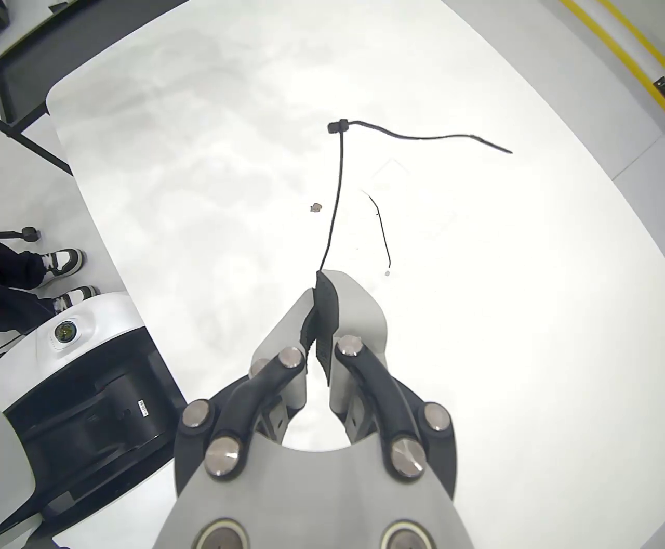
### Need depth of the point at (x=397, y=269) from the camera. Tell me briefly.
289 mm, roughly.

### Where along the depth axis is the point at (x=328, y=46), counting from the camera? Tell me briefly.
Close to 346 mm.

### How far is the point at (x=555, y=468) from me, looking through this camera? Tell me briefly.
That's 247 mm.

### Is the point at (x=327, y=198) less than 200 mm out from the lens? Yes or no?
No.

### What's the z-distance of the point at (x=275, y=213) from the camera? Tell me briefly.
Maybe 302 mm.

### How far is the point at (x=464, y=407) from where the picture was taken? Tell me briefly.
Depth: 261 mm.

### How distant is the point at (x=288, y=237) from the point at (x=555, y=468)? Tell me briefly.
They're about 391 mm apart.

